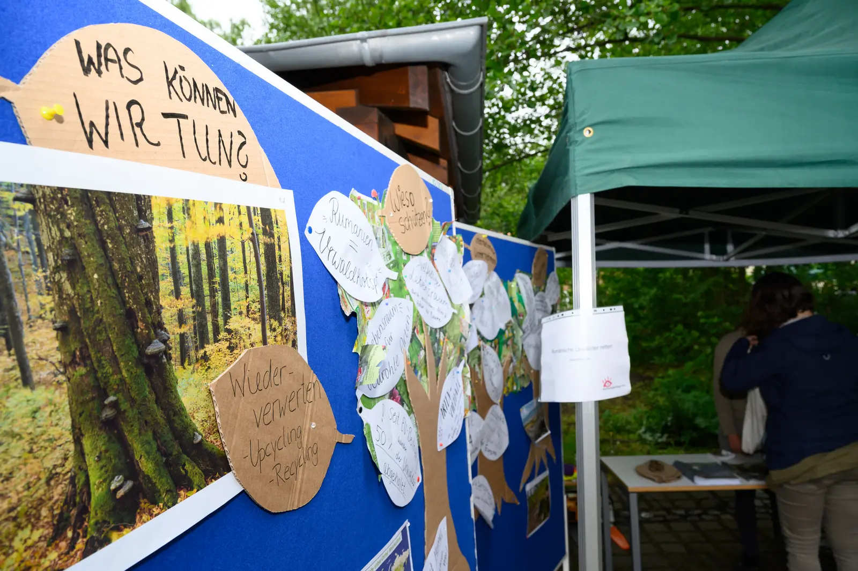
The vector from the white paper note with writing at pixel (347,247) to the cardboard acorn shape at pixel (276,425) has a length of 32 cm.
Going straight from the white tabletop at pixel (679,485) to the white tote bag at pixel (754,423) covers 43 cm.
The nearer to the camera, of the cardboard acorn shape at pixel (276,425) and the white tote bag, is the cardboard acorn shape.
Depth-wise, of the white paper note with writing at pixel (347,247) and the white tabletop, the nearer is the white paper note with writing.
